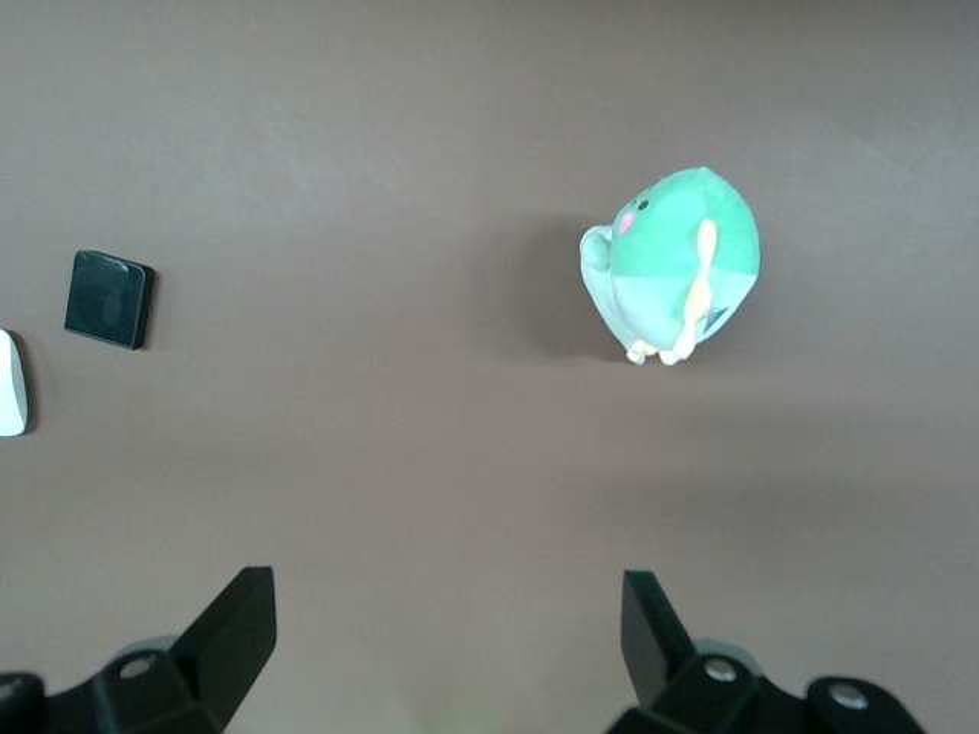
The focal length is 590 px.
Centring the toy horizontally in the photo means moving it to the left.
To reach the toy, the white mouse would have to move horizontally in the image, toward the right.
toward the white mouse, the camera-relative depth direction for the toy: farther
